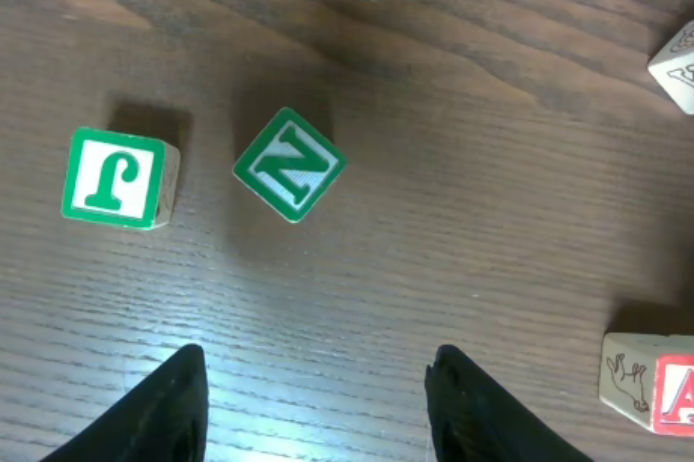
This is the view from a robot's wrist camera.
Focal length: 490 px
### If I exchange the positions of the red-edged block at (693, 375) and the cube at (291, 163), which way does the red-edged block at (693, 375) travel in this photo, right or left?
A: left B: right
A

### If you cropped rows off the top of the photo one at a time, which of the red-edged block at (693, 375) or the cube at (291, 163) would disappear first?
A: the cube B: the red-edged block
A

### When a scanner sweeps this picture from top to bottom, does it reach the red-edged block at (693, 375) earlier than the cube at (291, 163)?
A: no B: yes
A

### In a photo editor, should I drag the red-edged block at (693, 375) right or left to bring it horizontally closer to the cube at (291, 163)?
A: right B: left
B

